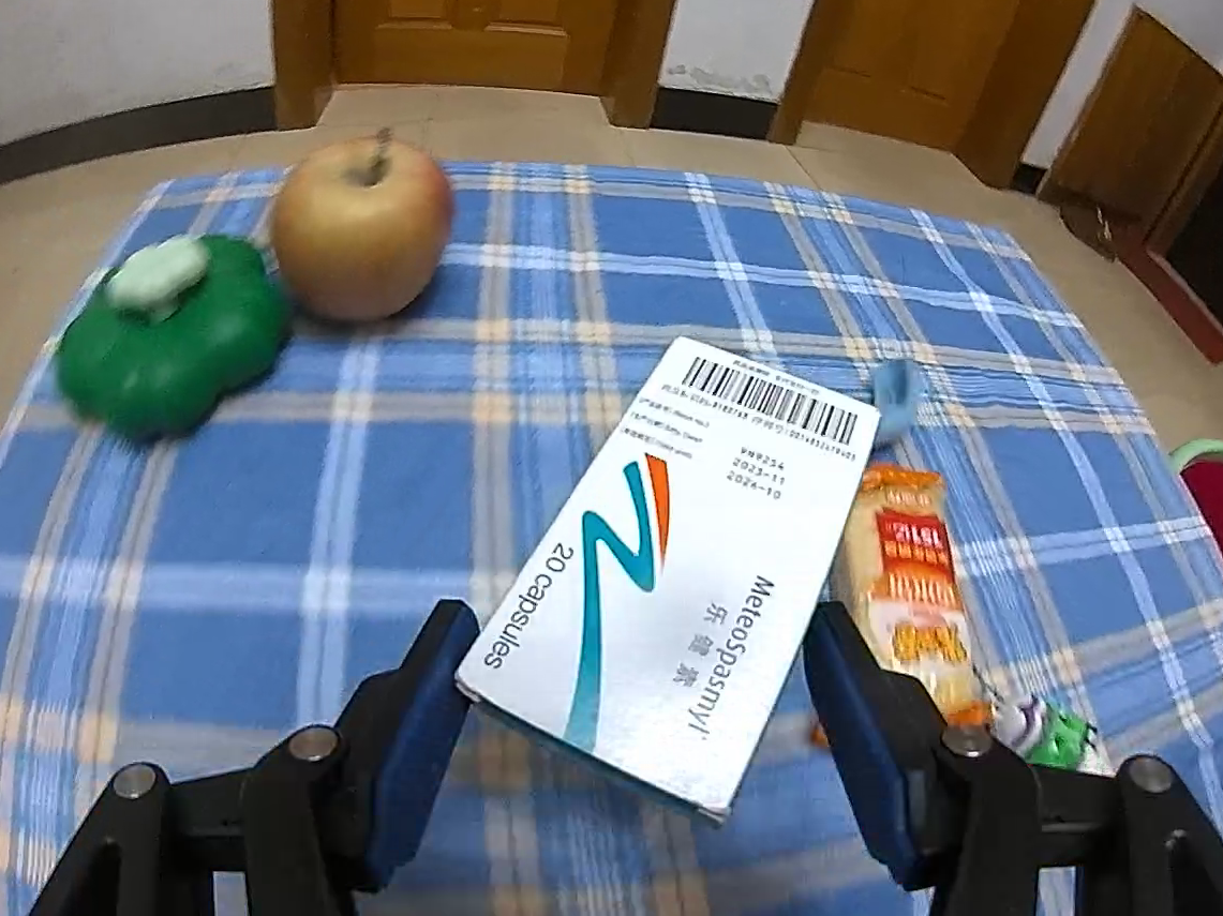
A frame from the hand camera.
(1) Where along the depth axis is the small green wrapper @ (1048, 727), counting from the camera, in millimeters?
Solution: 155 mm or so.
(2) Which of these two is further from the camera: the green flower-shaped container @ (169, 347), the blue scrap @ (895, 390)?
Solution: The blue scrap is further away.
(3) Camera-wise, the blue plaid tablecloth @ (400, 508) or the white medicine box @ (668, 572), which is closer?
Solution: The white medicine box, I think.
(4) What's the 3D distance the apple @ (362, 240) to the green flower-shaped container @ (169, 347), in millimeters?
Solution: Close to 76 mm.
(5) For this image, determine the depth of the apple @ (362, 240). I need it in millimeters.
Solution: Roughly 195 mm.
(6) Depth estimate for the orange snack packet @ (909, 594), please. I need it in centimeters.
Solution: 17.2 cm or so.
